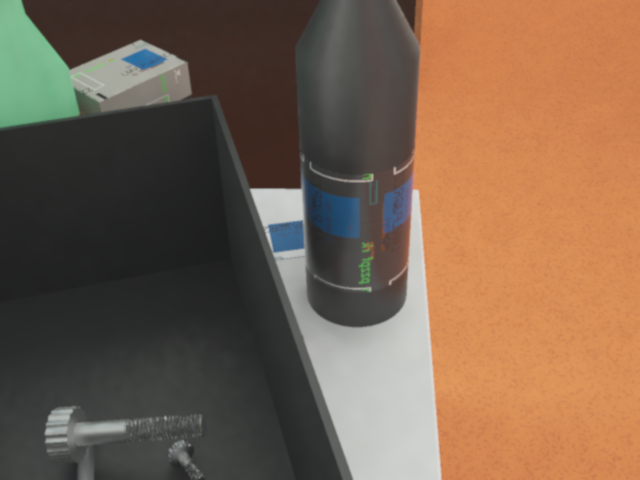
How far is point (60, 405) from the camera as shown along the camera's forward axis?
24.98 inches

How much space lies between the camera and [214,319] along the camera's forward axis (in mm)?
703

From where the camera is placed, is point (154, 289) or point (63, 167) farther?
point (154, 289)

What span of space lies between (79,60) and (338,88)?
0.713 meters

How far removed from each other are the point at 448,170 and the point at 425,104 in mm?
341

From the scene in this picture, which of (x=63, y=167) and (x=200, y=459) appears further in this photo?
(x=63, y=167)

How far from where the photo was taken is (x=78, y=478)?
57.2 cm

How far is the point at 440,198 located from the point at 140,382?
1.483 meters

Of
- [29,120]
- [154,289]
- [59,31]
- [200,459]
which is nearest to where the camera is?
[200,459]

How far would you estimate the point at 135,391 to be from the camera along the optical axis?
0.643m

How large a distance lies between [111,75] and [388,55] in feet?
0.886

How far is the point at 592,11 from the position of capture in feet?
9.425

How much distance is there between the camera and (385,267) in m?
0.661

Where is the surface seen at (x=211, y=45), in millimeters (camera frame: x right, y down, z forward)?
(-149, -266, 1136)

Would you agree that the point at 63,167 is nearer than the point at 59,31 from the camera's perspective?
Yes

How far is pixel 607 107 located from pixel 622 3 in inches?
29.60

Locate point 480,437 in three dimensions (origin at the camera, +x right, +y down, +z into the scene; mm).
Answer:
(288, 354, 1488)

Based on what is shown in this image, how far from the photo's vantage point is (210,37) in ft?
3.704

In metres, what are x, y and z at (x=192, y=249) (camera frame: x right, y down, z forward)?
(-0.115, 0.009, 0.747)

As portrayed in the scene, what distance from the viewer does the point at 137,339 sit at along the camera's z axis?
68.7 centimetres

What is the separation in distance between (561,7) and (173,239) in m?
2.514

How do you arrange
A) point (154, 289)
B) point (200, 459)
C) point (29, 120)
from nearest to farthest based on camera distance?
point (200, 459)
point (29, 120)
point (154, 289)

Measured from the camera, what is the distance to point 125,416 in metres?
0.625
